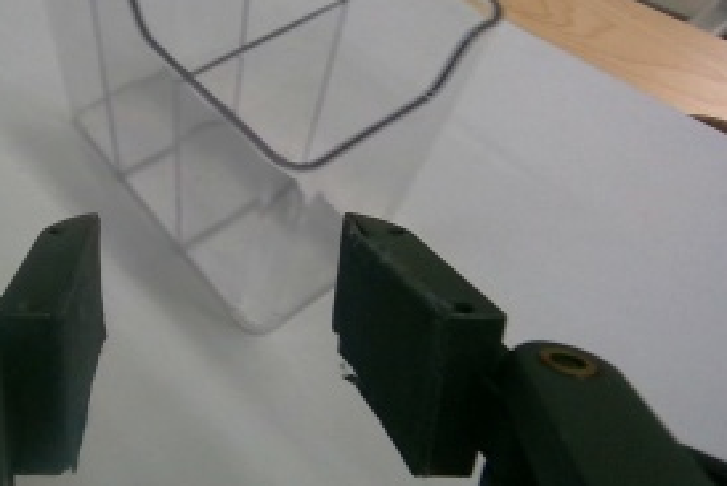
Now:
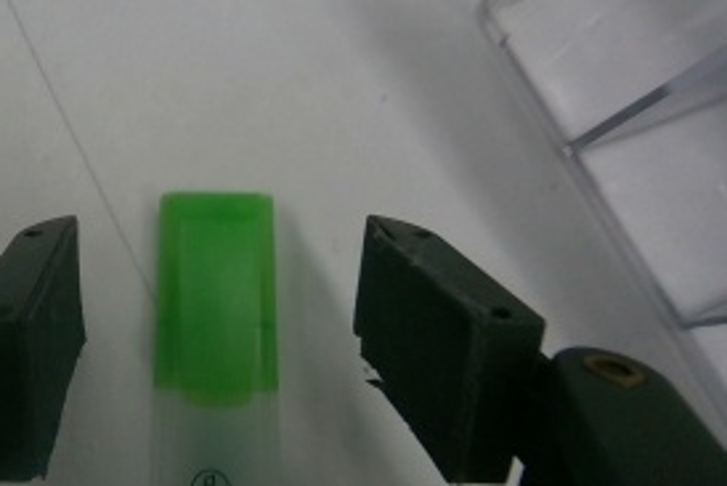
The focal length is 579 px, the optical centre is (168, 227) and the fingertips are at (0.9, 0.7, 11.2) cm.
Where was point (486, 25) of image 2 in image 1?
[77, 127]
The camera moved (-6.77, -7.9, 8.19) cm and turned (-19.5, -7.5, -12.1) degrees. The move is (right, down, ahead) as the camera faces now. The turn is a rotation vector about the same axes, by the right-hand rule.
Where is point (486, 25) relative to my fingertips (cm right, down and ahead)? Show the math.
In image 1: (77, 127)
Lens distortion: small
With the camera's turn undone = (77, 127) rotated by (19.5, 7.5, 12.1) degrees = (195, -106)
Disparity in x = 195 - 486 = -291 px
Pixels from centre = 195 - 168 = 27 px
Depth = (focal length * move right - pixels from centre * move ahead) / disparity = (579 * (-6.77) - 27 * 8.19) / (-291) = (-3919.83 - 221.13) / (-291) = -4140.96 / (-291) = 14.2 cm
Right of the camera = (x - centre x) * depth / focal length = (486 - 168) * 14.2 / 579 = 7.8 cm
Down from the camera = (y - centre y) * depth / focal length = (25 - 227) * 14.2 / 579 = -5.0 cm
From the fingertips = (right, down, depth) - fingertips = (7.8, -5.0, 14.2) - (0.9, 0.7, 11.2) = (6.9, -5.7, 3.0) cm
Between the fingers? no
